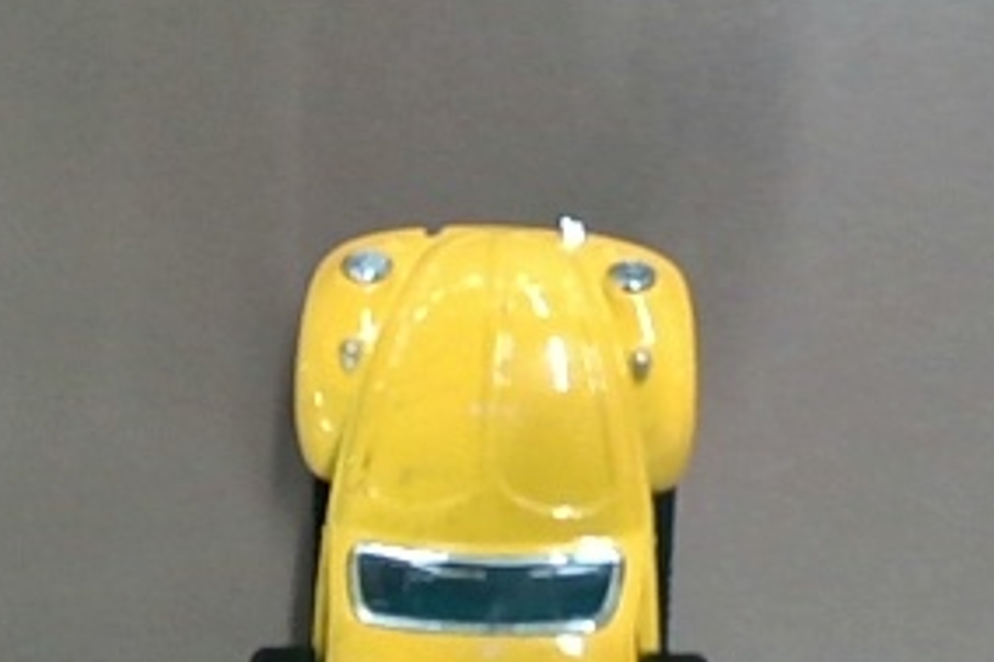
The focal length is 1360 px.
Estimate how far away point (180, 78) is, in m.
0.19
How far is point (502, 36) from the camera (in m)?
0.19
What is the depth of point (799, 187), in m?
0.20
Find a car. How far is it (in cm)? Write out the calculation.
Position in the image: (491, 600)
Edge pixels: (316, 646), (659, 646)
Size in the image = 659 - 316 = 343 px
Real size ≈ 3.7 cm
Depth = focal length × real size / size in the image = 1360 × 3.7 / 343 = 14.7 cm
